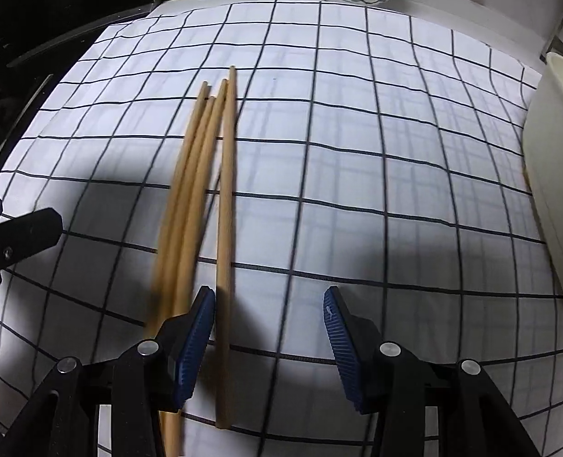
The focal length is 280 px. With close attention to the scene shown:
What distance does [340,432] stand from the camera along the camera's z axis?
3.99 inches

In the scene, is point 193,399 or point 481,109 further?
point 481,109

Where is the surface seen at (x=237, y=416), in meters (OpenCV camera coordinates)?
(-0.019, 0.085, 0.105)

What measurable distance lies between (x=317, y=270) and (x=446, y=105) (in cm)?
17.5

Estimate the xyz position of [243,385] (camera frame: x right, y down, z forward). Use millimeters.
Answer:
(-16, 71, 111)

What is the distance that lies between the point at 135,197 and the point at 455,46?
0.326m

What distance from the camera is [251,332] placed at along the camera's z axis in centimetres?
12.2

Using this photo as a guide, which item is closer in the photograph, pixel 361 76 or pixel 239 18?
pixel 361 76

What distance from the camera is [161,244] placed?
13.8 centimetres

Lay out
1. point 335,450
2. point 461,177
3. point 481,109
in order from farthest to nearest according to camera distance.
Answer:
1. point 481,109
2. point 461,177
3. point 335,450

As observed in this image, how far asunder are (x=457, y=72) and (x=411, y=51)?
5.1 cm

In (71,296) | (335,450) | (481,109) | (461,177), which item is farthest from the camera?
(481,109)

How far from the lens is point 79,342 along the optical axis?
11.7cm

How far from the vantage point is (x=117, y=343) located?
11.9cm

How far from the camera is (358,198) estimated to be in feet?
0.491

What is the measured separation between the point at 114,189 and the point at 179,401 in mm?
142

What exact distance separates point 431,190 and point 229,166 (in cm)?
12.1

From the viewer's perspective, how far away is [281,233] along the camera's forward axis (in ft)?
0.464

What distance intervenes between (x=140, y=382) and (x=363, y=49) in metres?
0.276

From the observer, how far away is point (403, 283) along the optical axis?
13.0cm

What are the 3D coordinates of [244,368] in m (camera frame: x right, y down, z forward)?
(-0.016, 0.063, 0.115)

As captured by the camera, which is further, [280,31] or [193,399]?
[280,31]

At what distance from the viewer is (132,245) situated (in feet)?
0.461
